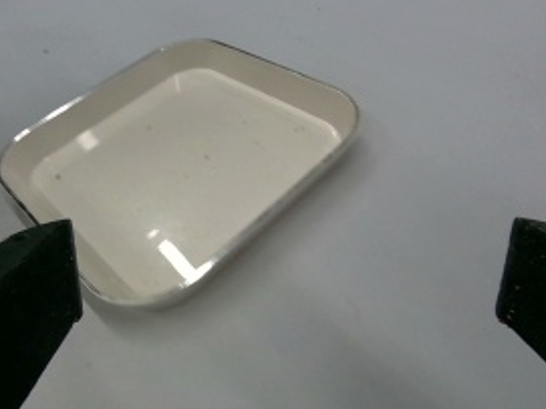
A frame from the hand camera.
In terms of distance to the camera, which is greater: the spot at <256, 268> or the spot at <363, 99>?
The spot at <363, 99>.
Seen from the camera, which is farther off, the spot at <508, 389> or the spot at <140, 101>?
The spot at <140, 101>.
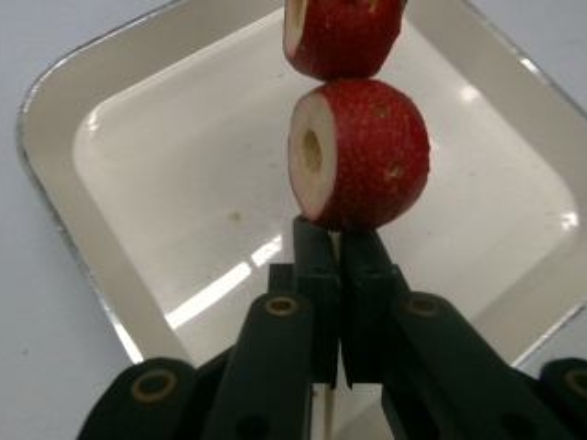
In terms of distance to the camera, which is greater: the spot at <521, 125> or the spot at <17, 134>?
The spot at <521, 125>.
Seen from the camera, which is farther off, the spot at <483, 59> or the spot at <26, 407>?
The spot at <483, 59>.
